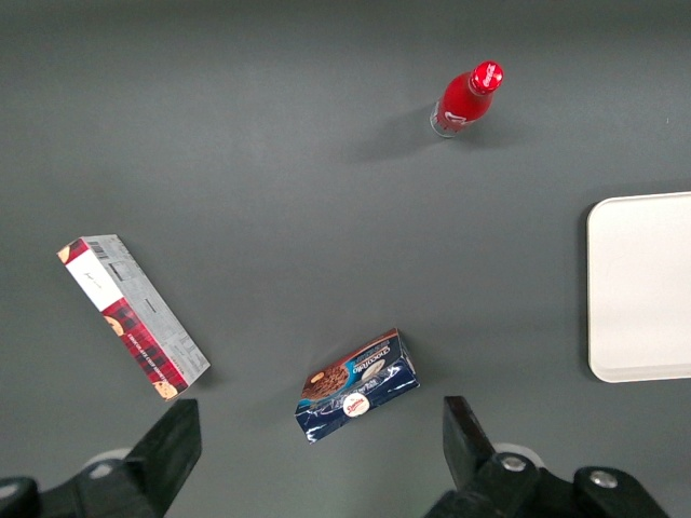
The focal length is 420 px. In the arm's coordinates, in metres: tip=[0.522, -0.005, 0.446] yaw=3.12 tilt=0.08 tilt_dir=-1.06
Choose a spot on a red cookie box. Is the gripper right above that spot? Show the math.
Red cookie box: pixel (132, 314)
Spot straight below the gripper: (350, 269)
Gap right in the image ≈ -0.273 m
Gap up in the image ≈ -0.043 m
Image right, in the arm's axes = (cos(yaw), sin(yaw)) = (cos(3.12), sin(3.12)) = (-1.000, 0.022)
Image up, in the arm's axes = (-sin(yaw), cos(yaw)) = (-0.022, -1.000)
Move = gap right · image right + gap up · image up = -0.273 · (-1.000, 0.022) + (-0.043) · (-0.022, -1.000) = (0.274, 0.037) m
Target = tip + move = (0.522, -0.005) + (0.274, 0.037) = (0.796, 0.032) m
Distance to move = √(0.274² + 0.037²) = 0.276 m
Lined up (within 0.02 m)? 0.276 ≥ 0.02, so no
